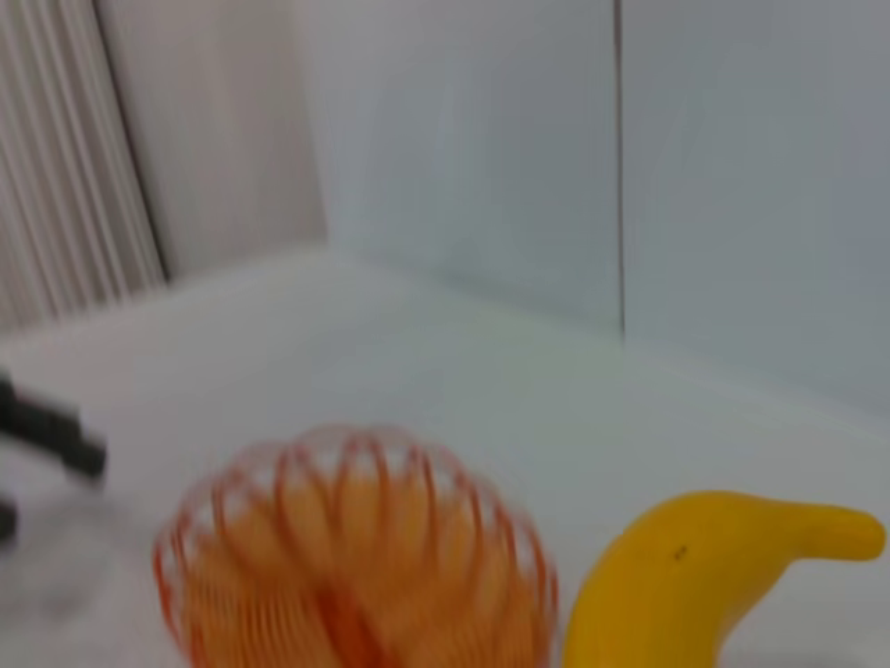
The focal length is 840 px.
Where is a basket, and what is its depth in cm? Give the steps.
Location: (344, 549)
Opposite edges: (155, 546), (541, 546)
Span in the image = 541 − 155 = 386 px
Real span ≈ 19.0 cm
Depth = focal length × real span / span in the image = 840 × 19.0 / 386 = 41.3 cm
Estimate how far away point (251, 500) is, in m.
0.436
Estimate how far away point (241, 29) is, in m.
1.341
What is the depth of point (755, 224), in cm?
47.2
